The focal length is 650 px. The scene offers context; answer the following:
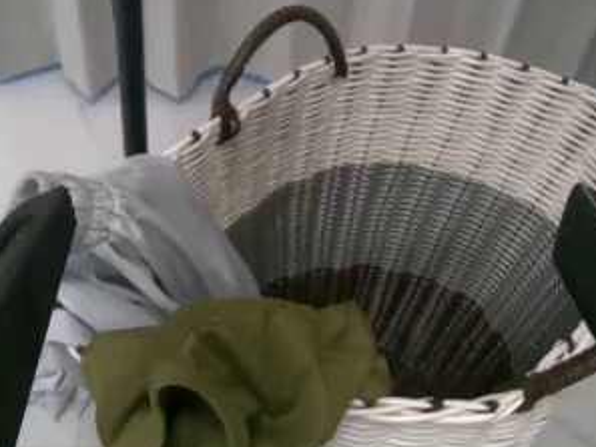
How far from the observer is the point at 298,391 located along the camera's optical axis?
1.005ft

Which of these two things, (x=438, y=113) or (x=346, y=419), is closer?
(x=346, y=419)

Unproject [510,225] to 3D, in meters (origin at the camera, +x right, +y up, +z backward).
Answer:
(0.236, -0.002, -0.726)

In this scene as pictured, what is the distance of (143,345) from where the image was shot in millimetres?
302

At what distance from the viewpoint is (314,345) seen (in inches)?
12.79

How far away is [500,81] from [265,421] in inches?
17.92

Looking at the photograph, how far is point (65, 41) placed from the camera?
3.930 feet

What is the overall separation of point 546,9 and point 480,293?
0.762 metres

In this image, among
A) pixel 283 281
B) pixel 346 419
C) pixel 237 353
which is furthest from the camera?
pixel 283 281

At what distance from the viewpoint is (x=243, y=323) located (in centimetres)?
30.5

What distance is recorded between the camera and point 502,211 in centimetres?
72.3

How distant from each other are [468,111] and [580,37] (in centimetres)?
83.9

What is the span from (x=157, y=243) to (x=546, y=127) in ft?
1.430

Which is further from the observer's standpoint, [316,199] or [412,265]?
[412,265]

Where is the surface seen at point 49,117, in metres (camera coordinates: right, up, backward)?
(-0.465, 0.199, -1.182)

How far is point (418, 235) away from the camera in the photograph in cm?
76.9

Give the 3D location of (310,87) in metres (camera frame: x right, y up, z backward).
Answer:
(0.010, 0.120, -0.565)

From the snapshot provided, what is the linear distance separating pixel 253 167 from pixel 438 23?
2.729 ft

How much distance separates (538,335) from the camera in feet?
2.319

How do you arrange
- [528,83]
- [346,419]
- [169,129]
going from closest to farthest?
[346,419] → [528,83] → [169,129]

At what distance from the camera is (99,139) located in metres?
1.158

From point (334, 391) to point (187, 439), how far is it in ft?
0.255

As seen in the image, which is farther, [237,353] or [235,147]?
[235,147]
